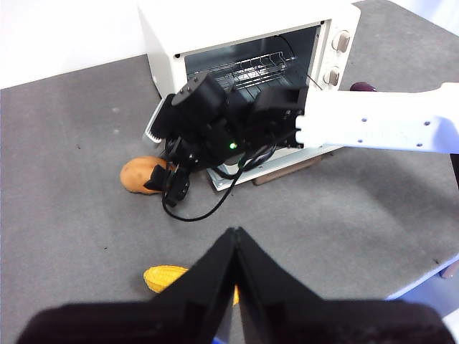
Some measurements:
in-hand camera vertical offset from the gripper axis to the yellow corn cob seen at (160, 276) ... down 21 cm
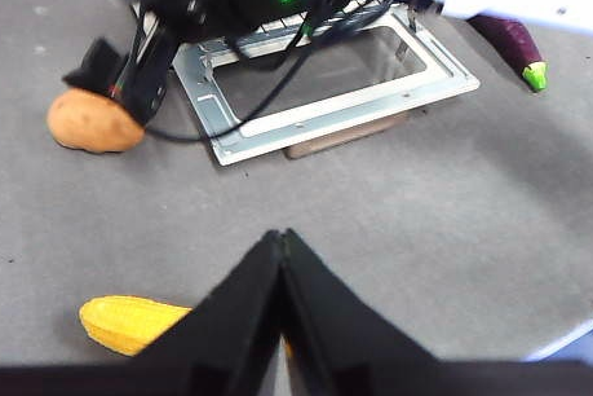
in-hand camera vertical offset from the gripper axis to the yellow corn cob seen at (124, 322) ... down 21 cm
